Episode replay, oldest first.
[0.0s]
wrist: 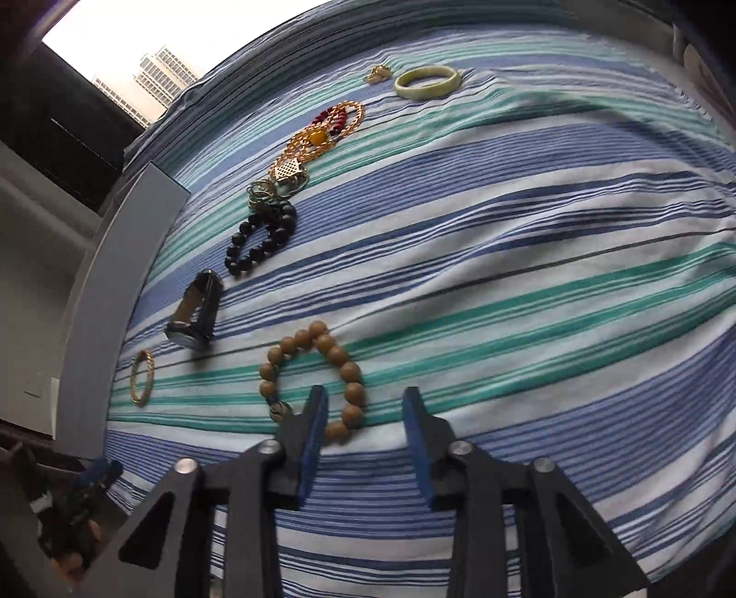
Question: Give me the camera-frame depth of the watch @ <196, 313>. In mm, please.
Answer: about 199 mm

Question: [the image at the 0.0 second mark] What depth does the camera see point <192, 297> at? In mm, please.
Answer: about 203 mm

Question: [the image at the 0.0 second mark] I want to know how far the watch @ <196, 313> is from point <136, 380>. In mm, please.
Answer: about 150 mm

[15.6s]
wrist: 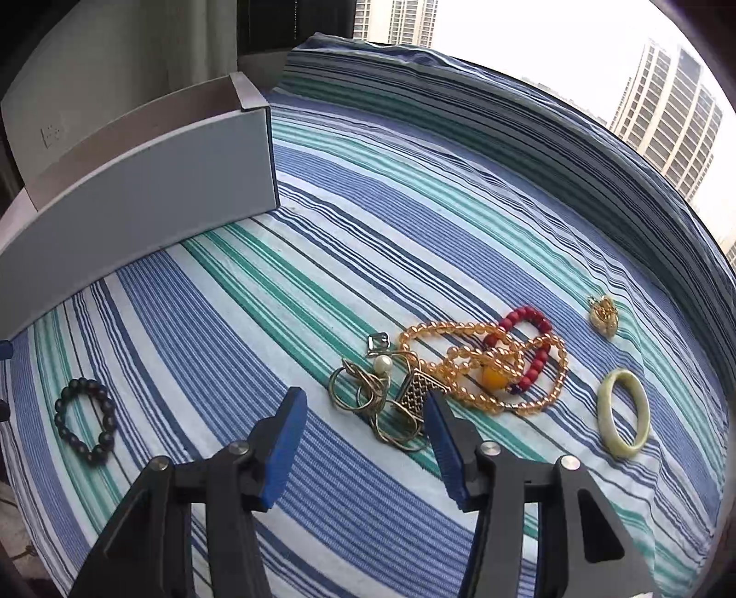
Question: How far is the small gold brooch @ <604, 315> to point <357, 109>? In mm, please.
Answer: about 510 mm

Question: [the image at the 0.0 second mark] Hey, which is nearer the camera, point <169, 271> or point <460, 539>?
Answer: point <460, 539>

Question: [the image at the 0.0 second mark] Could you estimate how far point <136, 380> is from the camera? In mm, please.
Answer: about 239 mm

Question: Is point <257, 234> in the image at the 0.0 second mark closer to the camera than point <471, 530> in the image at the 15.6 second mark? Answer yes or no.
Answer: no

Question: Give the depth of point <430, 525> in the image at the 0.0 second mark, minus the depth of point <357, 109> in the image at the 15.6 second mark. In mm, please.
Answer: -322 mm

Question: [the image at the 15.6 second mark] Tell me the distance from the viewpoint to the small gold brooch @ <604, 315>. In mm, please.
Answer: about 202 mm

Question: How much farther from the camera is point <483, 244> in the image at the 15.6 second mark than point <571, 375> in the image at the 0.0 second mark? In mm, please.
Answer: 139 mm

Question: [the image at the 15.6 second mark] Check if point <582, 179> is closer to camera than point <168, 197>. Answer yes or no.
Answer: no

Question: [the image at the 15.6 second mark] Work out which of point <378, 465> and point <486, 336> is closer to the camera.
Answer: point <378, 465>

